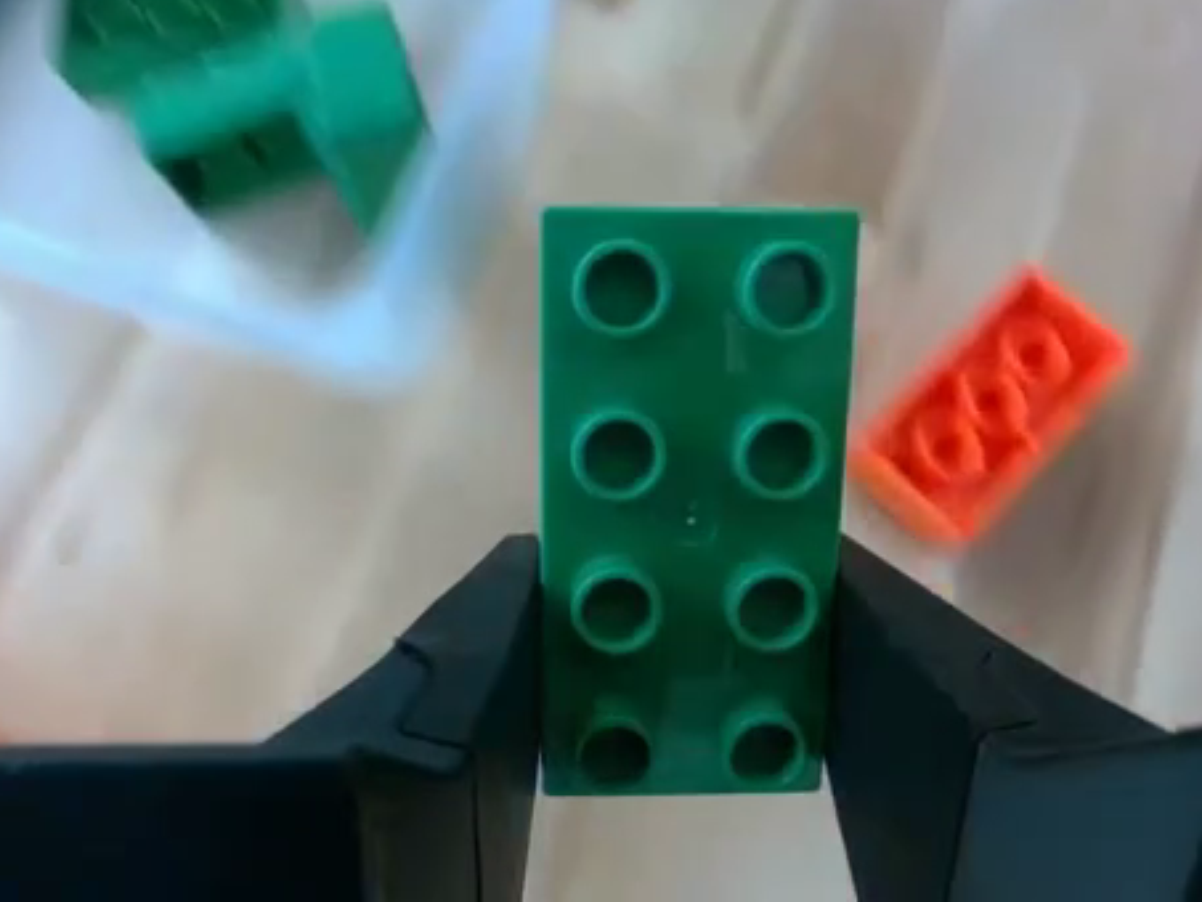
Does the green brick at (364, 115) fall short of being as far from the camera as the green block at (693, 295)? no
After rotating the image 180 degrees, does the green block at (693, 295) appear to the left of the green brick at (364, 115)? yes
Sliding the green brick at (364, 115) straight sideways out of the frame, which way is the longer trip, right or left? right
